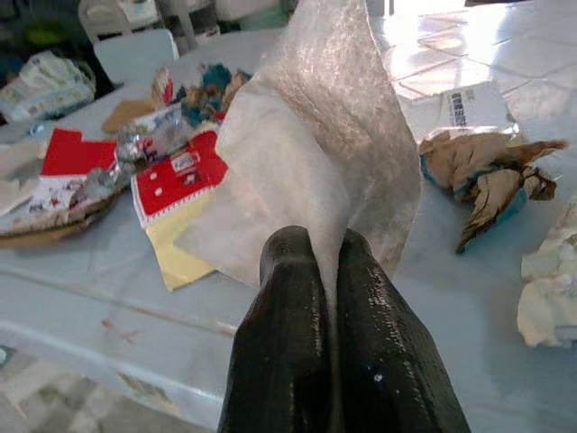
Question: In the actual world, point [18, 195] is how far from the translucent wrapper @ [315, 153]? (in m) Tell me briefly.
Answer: From point [18, 195] to the translucent wrapper @ [315, 153] it is 0.330 meters.

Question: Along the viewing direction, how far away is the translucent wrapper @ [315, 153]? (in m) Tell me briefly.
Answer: The range from the camera to the translucent wrapper @ [315, 153] is 0.105 meters.

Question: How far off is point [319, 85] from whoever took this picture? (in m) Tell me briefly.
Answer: Measured from the camera, point [319, 85] is 0.121 meters away.

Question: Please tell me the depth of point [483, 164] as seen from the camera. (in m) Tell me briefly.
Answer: Point [483, 164] has a depth from the camera of 0.211 meters.

